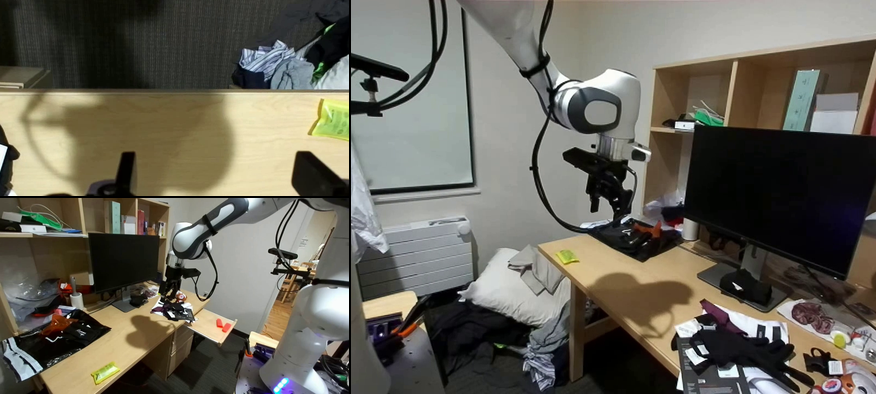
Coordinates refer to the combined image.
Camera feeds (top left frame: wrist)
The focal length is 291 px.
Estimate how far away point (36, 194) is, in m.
0.438
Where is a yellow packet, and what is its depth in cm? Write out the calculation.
Position in the image: (342, 120)
Edges: (338, 138), (345, 101)
Size in the image = sqrt((345 - 338)**2 + (138 - 101)**2) = 38 px
Actual size ~ 6.1 cm
Depth = focal length * actual size / size in the image = 291 * 6.1 / 38 = 46.7 cm
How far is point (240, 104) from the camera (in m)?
0.436
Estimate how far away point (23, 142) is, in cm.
40.4
